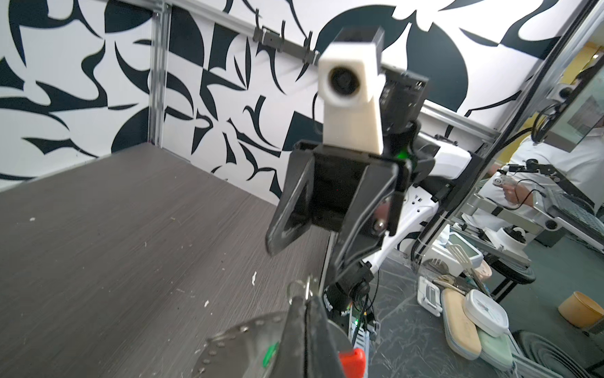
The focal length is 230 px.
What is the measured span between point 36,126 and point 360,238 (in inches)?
30.61

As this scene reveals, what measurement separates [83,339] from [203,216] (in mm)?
321

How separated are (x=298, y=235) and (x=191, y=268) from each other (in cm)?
42.3

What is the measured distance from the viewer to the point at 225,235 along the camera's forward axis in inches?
24.33

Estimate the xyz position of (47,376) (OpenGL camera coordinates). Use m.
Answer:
(-0.337, -0.232, -0.322)

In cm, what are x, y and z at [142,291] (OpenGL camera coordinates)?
(-29.8, -17.7, -44.3)

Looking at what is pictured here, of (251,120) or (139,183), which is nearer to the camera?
(139,183)

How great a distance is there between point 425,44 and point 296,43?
34.2 cm

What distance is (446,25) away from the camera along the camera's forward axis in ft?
1.800

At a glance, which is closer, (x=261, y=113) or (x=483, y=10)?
(x=483, y=10)

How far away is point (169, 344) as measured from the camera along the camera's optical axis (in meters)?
0.394

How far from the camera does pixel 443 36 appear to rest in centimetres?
55.9

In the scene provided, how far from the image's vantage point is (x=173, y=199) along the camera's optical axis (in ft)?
2.149

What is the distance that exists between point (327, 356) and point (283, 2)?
757 millimetres

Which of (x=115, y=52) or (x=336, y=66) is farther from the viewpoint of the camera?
(x=115, y=52)

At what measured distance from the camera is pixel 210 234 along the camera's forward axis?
0.604 m

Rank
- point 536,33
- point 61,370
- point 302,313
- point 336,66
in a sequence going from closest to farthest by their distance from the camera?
point 302,313
point 336,66
point 61,370
point 536,33

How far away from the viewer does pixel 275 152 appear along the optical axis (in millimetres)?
793

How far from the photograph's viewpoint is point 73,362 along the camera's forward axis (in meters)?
0.341

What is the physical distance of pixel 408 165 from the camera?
0.175 m

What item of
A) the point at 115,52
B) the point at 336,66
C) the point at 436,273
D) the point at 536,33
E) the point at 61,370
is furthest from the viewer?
the point at 436,273

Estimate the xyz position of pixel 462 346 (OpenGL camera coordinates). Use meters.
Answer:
(0.372, -0.341, -0.548)

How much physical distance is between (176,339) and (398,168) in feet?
1.453
